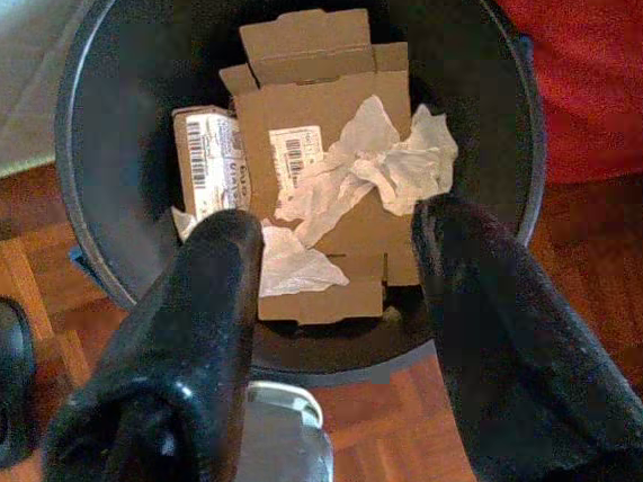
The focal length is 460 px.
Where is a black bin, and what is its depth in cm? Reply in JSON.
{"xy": [505, 89], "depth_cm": 30.5}
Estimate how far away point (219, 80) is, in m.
0.392
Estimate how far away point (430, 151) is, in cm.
38.2
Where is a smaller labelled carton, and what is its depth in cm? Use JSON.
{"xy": [213, 161], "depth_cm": 35.7}
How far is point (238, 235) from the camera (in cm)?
8.2
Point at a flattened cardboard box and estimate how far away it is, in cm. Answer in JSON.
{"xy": [314, 113], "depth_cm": 38.7}
